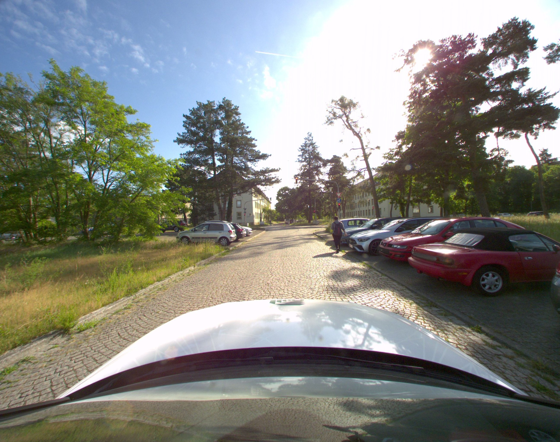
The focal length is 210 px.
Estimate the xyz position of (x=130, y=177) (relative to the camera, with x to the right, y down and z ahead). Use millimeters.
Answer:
(-9670, -2656, 13182)

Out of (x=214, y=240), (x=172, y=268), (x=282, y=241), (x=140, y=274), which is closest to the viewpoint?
(x=140, y=274)

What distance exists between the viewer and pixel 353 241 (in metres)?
9.15

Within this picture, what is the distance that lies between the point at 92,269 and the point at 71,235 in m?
7.36

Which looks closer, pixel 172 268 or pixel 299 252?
pixel 172 268

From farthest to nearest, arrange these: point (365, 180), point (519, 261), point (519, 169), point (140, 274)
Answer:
1. point (519, 169)
2. point (365, 180)
3. point (140, 274)
4. point (519, 261)

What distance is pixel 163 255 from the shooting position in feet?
29.9

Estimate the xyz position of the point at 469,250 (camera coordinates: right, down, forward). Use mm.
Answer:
(3687, 607, 4170)

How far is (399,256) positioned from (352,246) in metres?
2.78

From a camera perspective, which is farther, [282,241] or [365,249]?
[282,241]

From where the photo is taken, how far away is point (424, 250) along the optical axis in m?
4.70

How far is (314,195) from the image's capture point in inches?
2252

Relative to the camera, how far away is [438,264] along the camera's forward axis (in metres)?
4.31

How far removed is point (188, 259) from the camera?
24.0ft

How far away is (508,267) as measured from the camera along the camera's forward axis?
3933mm

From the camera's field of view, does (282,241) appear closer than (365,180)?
Yes

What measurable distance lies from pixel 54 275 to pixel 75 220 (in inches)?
279

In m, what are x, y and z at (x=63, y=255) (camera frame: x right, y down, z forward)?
(-9.36, 1.51, 8.91)

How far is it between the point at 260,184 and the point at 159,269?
25.6 meters

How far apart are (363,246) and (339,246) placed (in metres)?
1.78

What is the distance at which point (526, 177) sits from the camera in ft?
252

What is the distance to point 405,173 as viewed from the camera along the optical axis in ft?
45.1

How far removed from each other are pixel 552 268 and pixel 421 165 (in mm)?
12476
